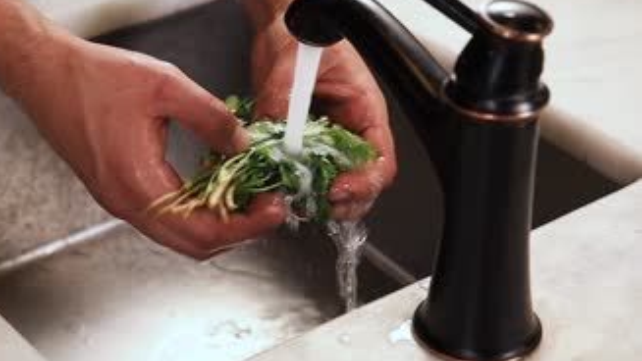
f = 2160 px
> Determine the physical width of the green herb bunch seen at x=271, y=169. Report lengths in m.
0.075 m.
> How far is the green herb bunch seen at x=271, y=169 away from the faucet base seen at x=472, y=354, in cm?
18.1 cm.
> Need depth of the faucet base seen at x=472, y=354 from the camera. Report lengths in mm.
1146 mm.
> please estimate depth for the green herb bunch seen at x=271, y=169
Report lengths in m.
1.261 m.
